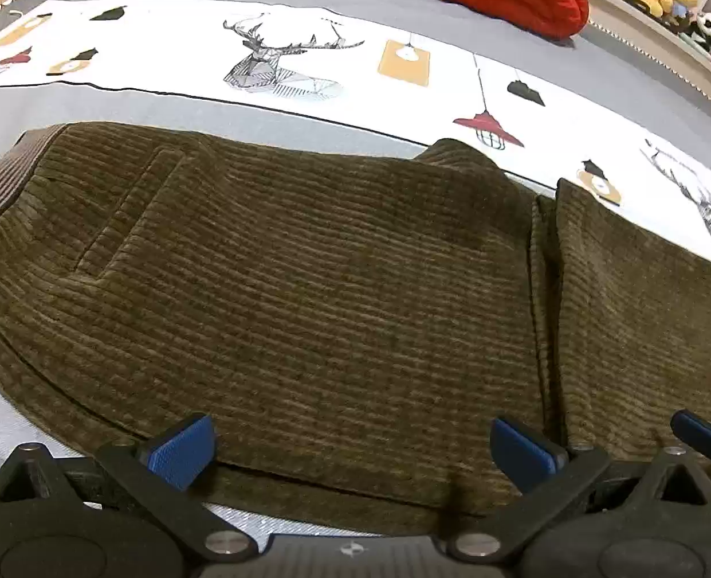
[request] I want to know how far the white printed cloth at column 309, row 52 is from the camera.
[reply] approx. 44.2 centimeters
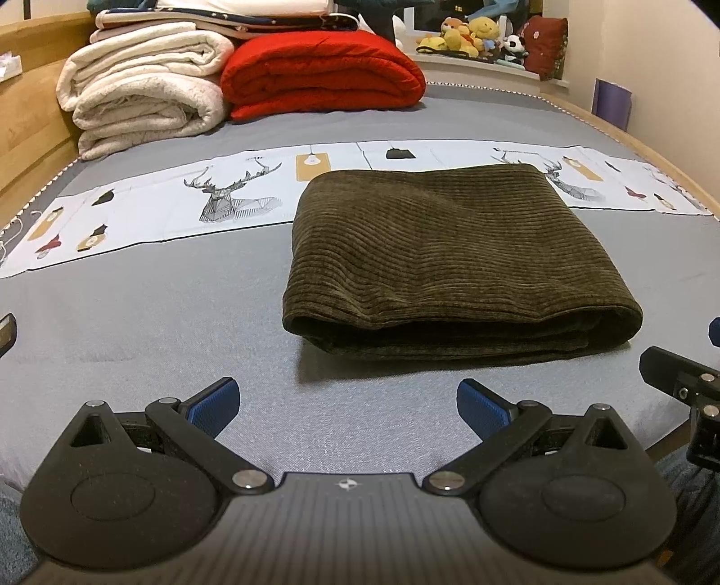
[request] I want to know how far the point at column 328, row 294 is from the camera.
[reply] approx. 21.9 centimeters
